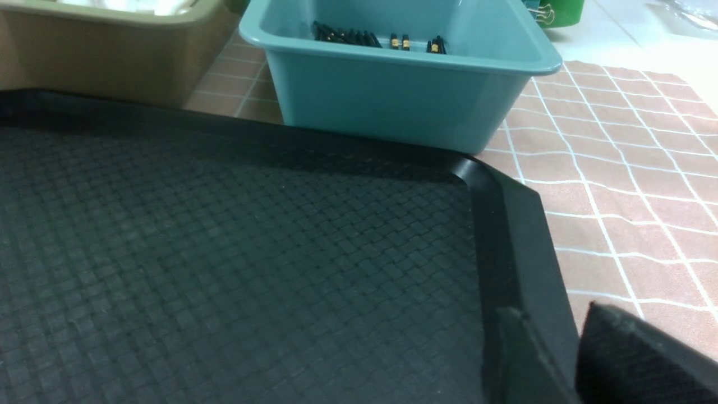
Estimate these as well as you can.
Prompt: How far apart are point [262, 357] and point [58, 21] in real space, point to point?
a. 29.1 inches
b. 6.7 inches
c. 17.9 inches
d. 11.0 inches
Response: d

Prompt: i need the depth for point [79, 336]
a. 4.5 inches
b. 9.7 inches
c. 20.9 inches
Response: b

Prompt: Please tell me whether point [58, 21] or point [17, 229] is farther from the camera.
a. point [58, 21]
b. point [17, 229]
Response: a

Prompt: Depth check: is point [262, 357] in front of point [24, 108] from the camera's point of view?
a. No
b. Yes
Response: b

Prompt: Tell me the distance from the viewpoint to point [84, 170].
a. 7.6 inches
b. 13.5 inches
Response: b

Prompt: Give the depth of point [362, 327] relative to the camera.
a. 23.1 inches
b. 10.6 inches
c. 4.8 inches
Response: b

